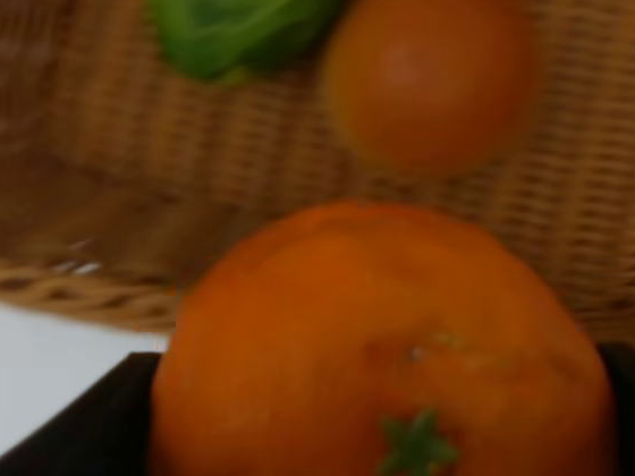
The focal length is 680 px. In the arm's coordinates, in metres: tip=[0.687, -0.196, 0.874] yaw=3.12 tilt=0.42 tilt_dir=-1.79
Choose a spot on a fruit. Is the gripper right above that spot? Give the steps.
Fruit: pixel (429, 71)
Going straight down, the gripper lands at: (381, 385)
Error right in the picture ~ 0.022 m
Error up in the picture ~ 0.072 m
Picture right, in the arm's axes = (cos(yaw), sin(yaw)) = (cos(3.12), sin(3.12)) = (-1.000, 0.022)
Picture up, in the arm's axes = (-sin(yaw), cos(yaw)) = (-0.022, -1.000)
Move = error right * picture right + error up * picture up = 0.022 * (-1.000, 0.022) + 0.072 * (-0.022, -1.000) = (-0.024, -0.072) m
Target = tip + move = (0.687, -0.196) + (-0.024, -0.072) = (0.663, -0.268) m
Distance to move = sqrt((-0.024)**2 + (-0.072)**2) = 0.076 m
Lined up (within 0.02 m)? 0.076 >= 0.02, so no
